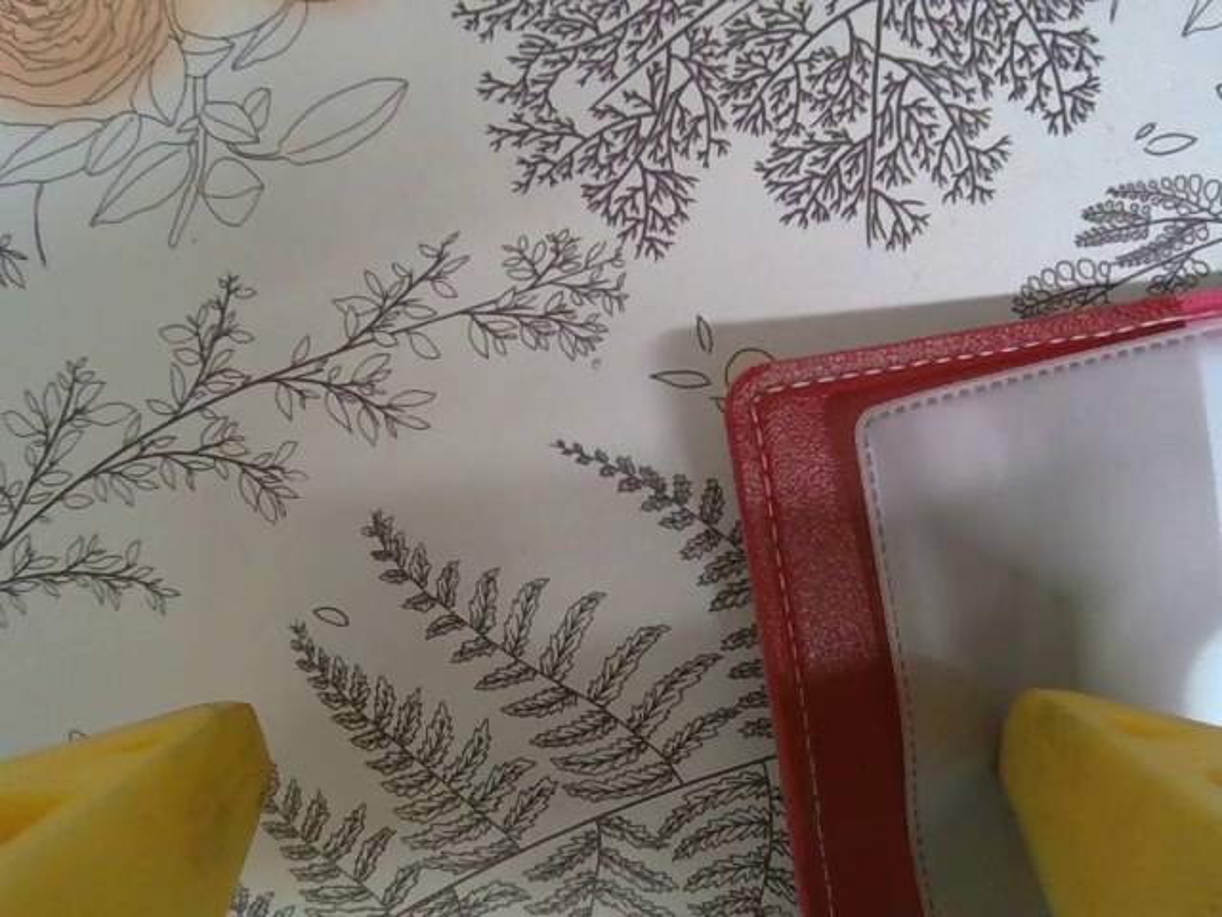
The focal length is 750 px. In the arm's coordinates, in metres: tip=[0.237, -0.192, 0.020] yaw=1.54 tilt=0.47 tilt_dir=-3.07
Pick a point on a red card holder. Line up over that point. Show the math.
Red card holder: at (802, 633)
Going straight down, the gripper lands at: (634, 710)
Offset right in the picture ≈ 0.021 m
Offset up in the picture ≈ 0.013 m
Picture right, in the arm's axes = (cos(yaw), sin(yaw)) = (cos(1.54), sin(1.54)) = (0.031, 1.000)
Picture up, in the arm's axes = (-sin(yaw), cos(yaw)) = (-1.000, 0.031)
Move = offset right × picture right + offset up × picture up = 0.021 × (0.031, 1.000) + 0.013 × (-1.000, 0.031) = (-0.012, 0.021) m
Target = tip + move = (0.237, -0.192) + (-0.012, 0.021) = (0.225, -0.171) m
Distance to move = √((-0.012)² + 0.021²) = 0.024 m
Lined up before the move (within 0.02 m)? 0.024 ≥ 0.02, so no
